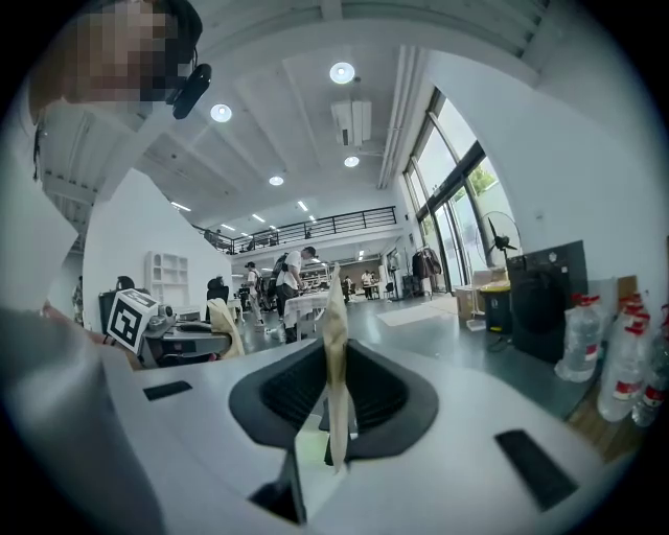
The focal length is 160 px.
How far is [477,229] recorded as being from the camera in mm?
2330

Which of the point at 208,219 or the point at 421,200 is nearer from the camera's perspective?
the point at 421,200

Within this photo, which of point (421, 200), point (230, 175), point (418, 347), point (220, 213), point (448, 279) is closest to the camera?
point (418, 347)

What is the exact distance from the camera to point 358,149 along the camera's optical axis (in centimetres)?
461.3

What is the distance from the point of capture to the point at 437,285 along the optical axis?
416.2 centimetres

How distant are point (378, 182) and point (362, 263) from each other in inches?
144.15

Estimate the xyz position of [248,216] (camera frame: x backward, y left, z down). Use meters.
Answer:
(-7.133, 4.460, -2.459)

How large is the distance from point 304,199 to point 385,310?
561.7 centimetres

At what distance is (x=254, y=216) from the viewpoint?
716.9 cm

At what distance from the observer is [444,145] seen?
8.221 feet

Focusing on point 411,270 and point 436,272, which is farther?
point 411,270

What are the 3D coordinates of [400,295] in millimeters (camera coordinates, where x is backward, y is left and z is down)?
(-5205, -2215, 1026)

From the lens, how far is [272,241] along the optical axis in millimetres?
6458

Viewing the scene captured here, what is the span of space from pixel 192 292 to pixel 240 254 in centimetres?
354.8

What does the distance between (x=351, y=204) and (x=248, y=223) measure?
5333 mm

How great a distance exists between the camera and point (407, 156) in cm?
412.1

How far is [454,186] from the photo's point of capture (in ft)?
8.56
